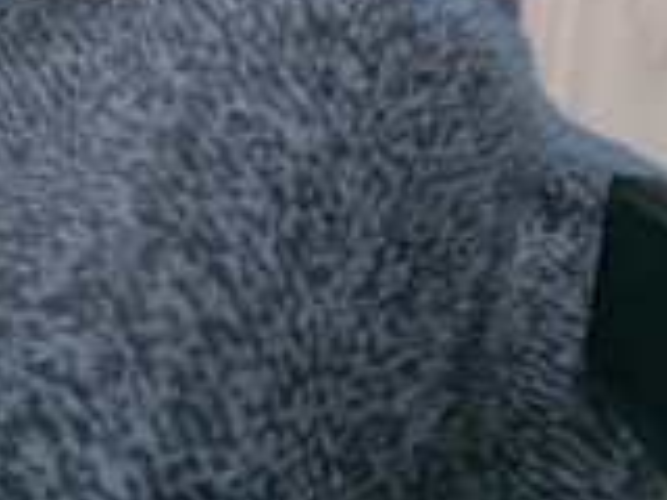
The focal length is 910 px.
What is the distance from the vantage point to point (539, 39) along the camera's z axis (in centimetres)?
15.4

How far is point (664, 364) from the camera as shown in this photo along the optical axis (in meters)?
0.088

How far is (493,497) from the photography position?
9.3 cm

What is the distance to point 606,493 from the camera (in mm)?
95

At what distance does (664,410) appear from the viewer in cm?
8.8

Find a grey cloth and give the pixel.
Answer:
(260, 339)
